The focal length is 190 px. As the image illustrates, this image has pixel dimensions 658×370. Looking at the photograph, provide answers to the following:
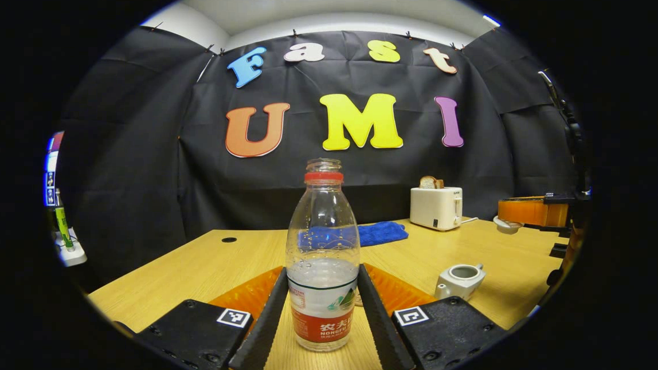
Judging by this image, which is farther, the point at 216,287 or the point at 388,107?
the point at 388,107

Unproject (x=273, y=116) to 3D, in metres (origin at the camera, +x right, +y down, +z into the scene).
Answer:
(-0.229, -0.327, 0.685)

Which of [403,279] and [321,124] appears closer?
[403,279]

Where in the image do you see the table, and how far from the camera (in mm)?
[188, 270], 250 mm

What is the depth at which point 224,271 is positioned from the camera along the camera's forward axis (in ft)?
0.915

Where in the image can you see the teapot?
[461, 279]

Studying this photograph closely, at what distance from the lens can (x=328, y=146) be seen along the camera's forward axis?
68.1 centimetres

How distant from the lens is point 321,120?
2.263 feet

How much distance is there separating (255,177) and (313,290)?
0.623 m

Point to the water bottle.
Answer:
(321, 258)

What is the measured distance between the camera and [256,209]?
656 mm

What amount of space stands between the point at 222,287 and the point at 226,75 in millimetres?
1048

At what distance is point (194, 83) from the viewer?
61.2 cm

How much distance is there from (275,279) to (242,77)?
3.324 feet

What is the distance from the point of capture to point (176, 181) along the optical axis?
0.563 meters

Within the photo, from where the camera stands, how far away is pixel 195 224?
606 millimetres

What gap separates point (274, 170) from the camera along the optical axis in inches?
25.96

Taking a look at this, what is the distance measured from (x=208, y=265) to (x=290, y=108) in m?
0.698

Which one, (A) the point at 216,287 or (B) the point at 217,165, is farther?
(B) the point at 217,165

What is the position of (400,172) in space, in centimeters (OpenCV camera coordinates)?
(28.6, -6.0, 68.6)
